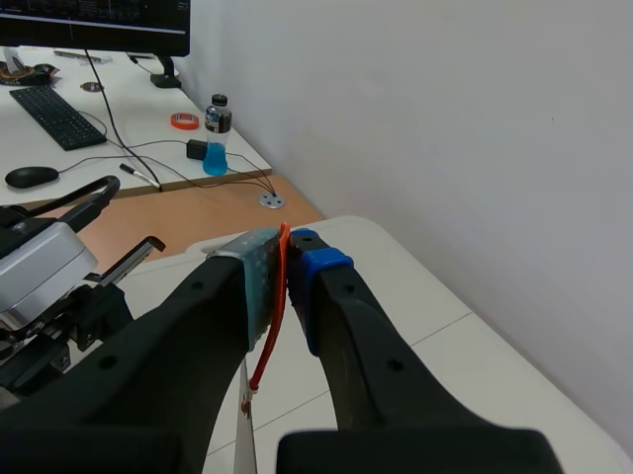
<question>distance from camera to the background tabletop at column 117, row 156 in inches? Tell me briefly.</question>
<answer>Its depth is about 41.7in.</answer>
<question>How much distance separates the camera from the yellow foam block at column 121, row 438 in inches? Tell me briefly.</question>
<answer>The camera can't see the yellow foam block from here.</answer>
